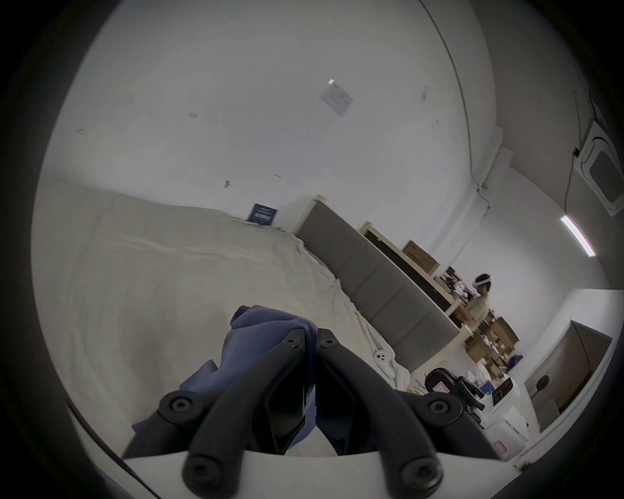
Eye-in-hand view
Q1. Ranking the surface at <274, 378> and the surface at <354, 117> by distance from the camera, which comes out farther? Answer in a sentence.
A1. Between the surface at <274, 378> and the surface at <354, 117>, the greater distance from the camera belongs to the surface at <354, 117>.

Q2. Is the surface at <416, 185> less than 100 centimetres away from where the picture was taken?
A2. No.

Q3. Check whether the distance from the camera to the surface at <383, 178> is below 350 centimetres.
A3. Yes.

